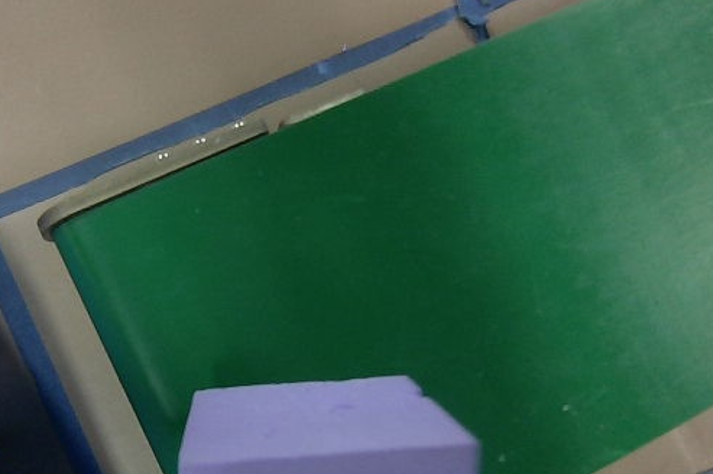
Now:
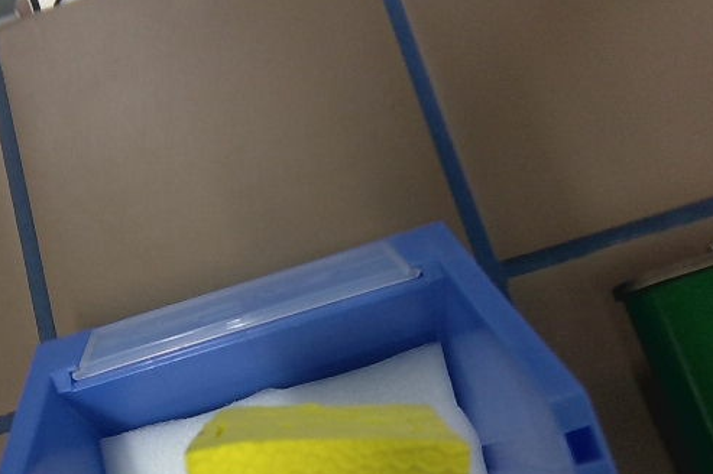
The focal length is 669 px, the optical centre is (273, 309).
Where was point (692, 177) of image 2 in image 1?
[209, 71]
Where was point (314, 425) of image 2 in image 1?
moved
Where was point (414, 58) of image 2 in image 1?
out of view
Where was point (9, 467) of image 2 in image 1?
out of view
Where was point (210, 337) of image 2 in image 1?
out of view
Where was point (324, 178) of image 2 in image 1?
out of view
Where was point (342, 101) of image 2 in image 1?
out of view
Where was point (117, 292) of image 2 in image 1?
out of view
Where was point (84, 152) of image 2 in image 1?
out of view
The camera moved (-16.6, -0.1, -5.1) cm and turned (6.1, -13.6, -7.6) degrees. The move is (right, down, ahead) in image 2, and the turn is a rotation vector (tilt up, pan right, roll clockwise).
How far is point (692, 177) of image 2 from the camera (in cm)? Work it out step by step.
Same point in image 1: (209, 71)
Lens distortion: small
Corrected for the turn = (209, 71) rotated by (-6.1, 13.6, 7.6) degrees = (395, 151)
Parallax in x = 395 − 692 = -297 px
Pixels from centre = 395 − 273 = 122 px
Depth = (focal length × move right − pixels from centre × move ahead) ÷ parallax = (669 × (-16.6) − 122 × (-5.1)) ÷ (-297) = (-11105.4 − (-622.2)) ÷ (-297) = -10483.2 ÷ (-297) = 35.3 cm
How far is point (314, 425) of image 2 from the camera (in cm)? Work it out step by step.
Same point in image 1: it moved, so can't triangulate
Depth ≈ 14.6 cm
